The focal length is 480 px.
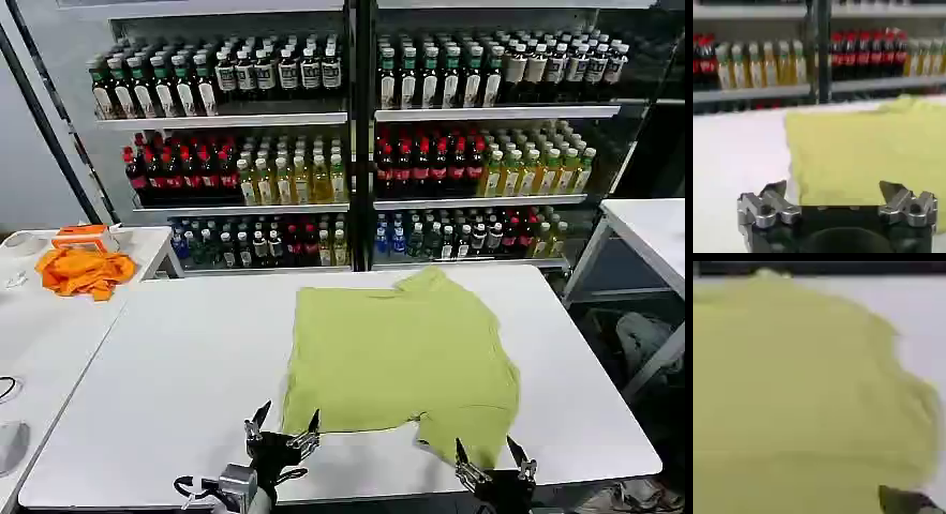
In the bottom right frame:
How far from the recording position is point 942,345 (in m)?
0.528

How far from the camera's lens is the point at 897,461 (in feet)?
1.103

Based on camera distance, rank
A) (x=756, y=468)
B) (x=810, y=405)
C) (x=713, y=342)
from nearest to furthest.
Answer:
(x=756, y=468)
(x=810, y=405)
(x=713, y=342)

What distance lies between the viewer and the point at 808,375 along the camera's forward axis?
44.5cm

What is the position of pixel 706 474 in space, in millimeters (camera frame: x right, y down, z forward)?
(-75, 58, 310)

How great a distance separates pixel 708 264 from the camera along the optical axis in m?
1.148

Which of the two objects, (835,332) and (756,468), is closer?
(756,468)

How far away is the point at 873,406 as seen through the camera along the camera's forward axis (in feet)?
1.317

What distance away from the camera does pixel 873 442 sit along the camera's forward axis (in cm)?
35.6

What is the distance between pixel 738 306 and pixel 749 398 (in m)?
0.230

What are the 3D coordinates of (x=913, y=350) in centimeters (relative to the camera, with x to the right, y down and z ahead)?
(9.6, -3.8, 50.8)

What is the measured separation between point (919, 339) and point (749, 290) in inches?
9.55

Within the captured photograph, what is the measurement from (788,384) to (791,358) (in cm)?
5.3

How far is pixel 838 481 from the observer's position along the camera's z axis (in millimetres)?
312

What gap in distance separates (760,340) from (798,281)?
0.224m

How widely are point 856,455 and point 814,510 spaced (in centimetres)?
6.6

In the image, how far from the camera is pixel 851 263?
139.8cm

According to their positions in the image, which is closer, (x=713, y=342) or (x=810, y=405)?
(x=810, y=405)

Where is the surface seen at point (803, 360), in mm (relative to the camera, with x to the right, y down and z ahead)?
(-18, -26, 469)

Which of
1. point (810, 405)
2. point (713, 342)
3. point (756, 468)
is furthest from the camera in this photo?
point (713, 342)

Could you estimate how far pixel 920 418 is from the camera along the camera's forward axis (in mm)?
390

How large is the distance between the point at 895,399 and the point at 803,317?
0.658 feet
